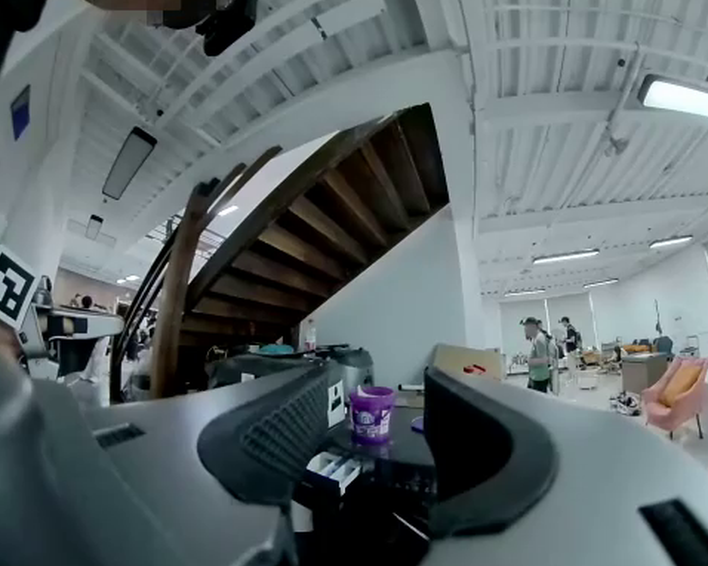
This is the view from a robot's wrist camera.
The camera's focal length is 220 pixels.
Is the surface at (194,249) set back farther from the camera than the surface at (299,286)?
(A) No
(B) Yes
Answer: A
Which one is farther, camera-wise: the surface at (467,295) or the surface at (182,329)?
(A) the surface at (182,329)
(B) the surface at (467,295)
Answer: B
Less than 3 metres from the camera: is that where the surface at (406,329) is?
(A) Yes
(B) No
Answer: A
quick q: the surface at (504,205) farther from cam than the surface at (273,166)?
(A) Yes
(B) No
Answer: A
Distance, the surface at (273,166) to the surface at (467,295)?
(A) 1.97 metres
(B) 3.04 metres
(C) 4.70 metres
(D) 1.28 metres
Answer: A
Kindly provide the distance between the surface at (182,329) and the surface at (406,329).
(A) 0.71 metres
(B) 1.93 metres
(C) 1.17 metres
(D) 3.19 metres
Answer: B
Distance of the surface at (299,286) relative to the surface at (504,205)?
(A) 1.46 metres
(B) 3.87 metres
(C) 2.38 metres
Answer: C
